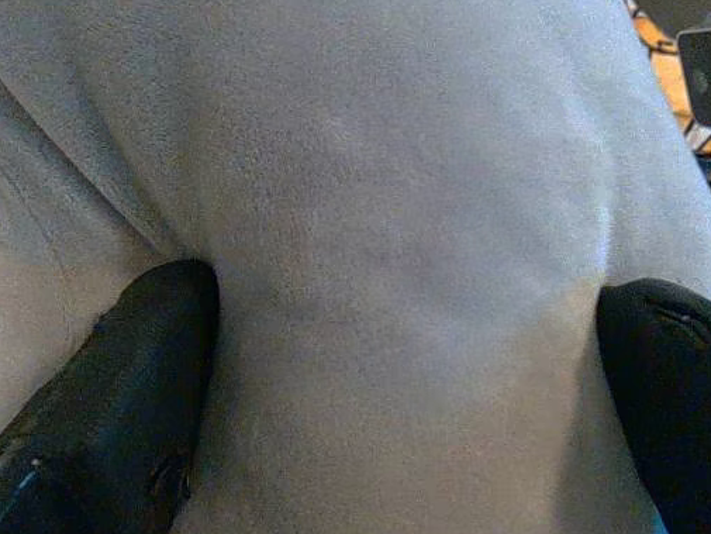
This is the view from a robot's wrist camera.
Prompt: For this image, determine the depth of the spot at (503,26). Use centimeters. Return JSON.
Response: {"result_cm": 10}

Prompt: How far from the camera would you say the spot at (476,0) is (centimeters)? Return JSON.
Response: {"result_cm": 9}

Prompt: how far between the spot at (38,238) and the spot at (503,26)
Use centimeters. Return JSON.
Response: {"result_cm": 9}

